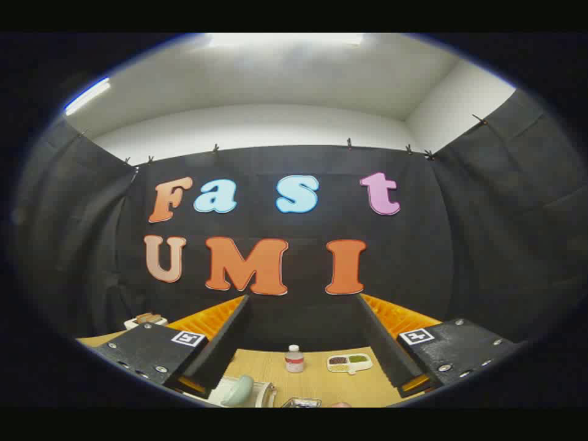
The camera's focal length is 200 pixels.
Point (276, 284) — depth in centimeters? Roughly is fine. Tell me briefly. From the viewpoint of this photo, point (276, 284) is 79 centimeters away.
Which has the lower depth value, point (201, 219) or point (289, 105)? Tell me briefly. From the camera's viewpoint, the closer of point (201, 219) and point (289, 105) is point (201, 219).
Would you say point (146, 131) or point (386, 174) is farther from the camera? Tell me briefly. When point (146, 131) and point (386, 174) are compared by camera distance, the farther is point (146, 131).
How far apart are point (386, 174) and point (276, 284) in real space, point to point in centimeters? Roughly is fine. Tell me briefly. The actual distance between point (386, 174) and point (276, 284) is close to 82 centimeters.
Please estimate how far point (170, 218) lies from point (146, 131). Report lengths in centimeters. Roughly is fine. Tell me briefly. Point (146, 131) lies at a distance from point (170, 218) of about 132 centimeters.
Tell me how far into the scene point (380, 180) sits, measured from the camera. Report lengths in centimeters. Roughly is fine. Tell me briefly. The camera is separated from point (380, 180) by 93 centimeters.
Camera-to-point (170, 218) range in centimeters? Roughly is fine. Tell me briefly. In camera coordinates, point (170, 218) has a depth of 92 centimeters.
